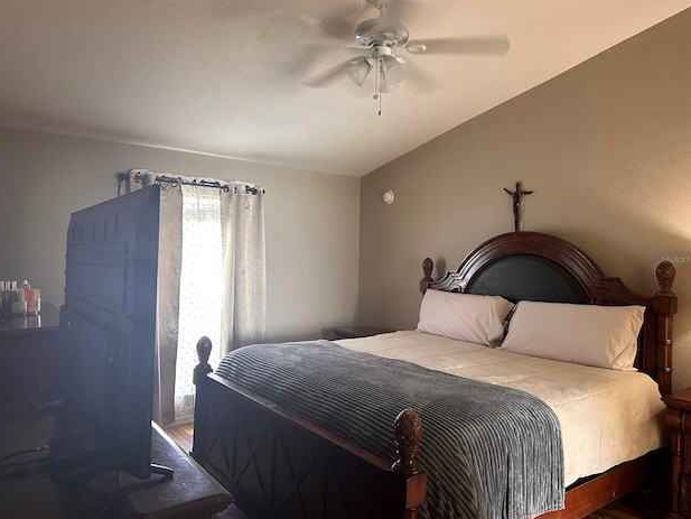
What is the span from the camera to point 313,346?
3.17m

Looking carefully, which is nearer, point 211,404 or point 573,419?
point 573,419

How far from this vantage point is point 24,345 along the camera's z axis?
5.88 ft

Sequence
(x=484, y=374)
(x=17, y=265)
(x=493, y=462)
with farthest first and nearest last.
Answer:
(x=17, y=265), (x=484, y=374), (x=493, y=462)

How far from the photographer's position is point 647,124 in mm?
2969

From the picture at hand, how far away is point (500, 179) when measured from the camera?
12.6 ft

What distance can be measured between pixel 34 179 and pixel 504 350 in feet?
11.3

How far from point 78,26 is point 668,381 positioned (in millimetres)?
3648

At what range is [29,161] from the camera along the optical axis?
10.9 ft

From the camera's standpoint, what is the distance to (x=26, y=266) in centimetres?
330

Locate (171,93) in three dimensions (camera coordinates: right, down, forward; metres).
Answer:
(-1.09, -1.05, 3.04)

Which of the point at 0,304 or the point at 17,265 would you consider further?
the point at 17,265

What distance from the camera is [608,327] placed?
2.78m

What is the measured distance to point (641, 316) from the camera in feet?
9.11

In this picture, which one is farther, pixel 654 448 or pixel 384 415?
pixel 654 448

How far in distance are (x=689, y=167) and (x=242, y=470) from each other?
9.91 ft

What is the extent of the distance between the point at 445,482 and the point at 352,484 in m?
0.36

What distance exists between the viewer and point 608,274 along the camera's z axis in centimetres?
315

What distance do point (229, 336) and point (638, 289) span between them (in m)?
3.11

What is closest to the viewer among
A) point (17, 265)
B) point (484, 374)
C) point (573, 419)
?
point (573, 419)

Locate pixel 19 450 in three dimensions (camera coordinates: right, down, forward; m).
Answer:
(-0.76, 0.44, 1.12)

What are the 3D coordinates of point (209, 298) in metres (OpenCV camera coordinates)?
(-1.16, 0.33, 4.11)

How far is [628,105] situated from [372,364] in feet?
7.58
